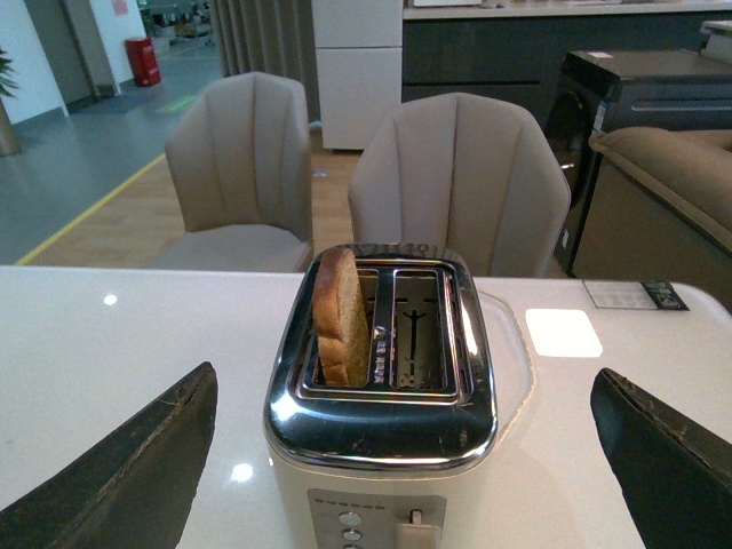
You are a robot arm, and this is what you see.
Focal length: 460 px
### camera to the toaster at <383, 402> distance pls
28.8 centimetres

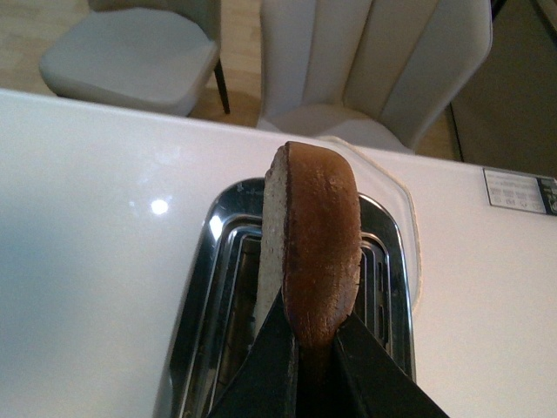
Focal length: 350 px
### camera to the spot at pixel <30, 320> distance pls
38.7 centimetres

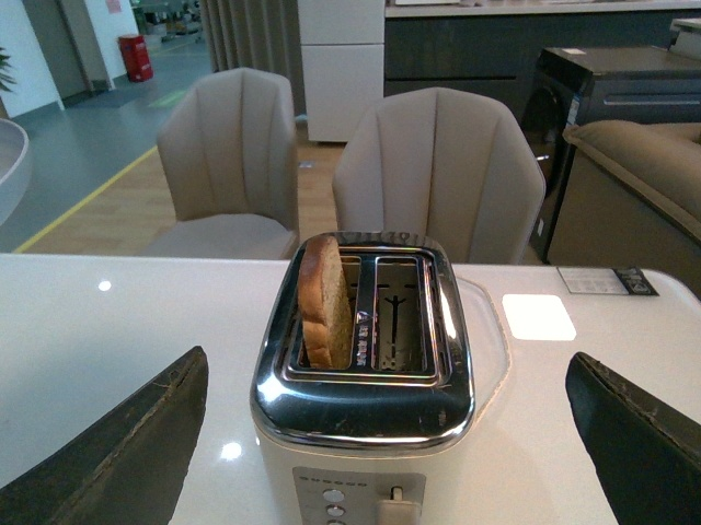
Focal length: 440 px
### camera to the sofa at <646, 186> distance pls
125.1 centimetres

